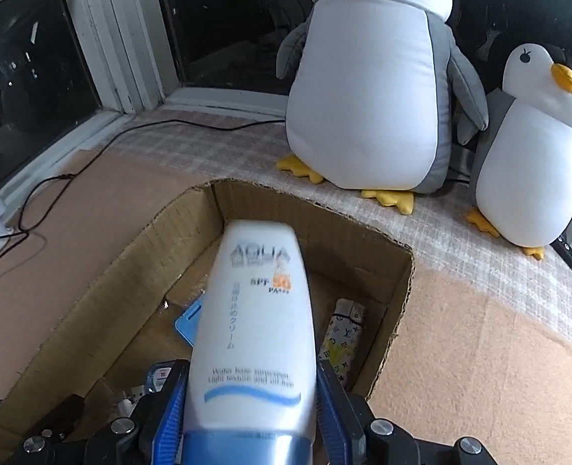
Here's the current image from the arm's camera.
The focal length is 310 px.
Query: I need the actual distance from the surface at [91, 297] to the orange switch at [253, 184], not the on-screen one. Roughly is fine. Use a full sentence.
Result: I can't see the orange switch here.
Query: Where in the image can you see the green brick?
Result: I can't spot any green brick.
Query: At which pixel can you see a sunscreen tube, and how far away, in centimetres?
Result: [254, 339], 10 centimetres
